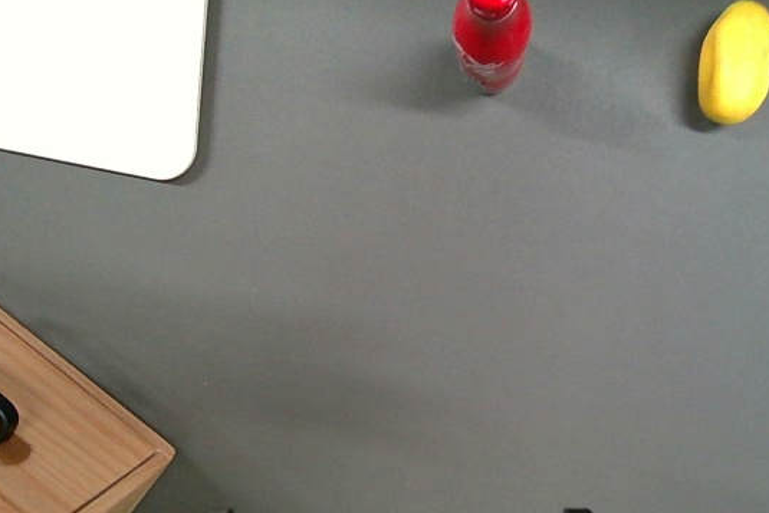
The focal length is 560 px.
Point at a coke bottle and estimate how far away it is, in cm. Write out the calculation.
Position in the image: (493, 39)
Edges: (453, 38), (529, 38)
Span in the image = 529 - 453 = 76 px
True span: about 4.9 cm
Depth = focal length * true span / span in the image = 560 * 4.9 / 76 = 36.1 cm
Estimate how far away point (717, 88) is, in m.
0.414
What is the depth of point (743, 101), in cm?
41.2
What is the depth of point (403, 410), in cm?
54.6
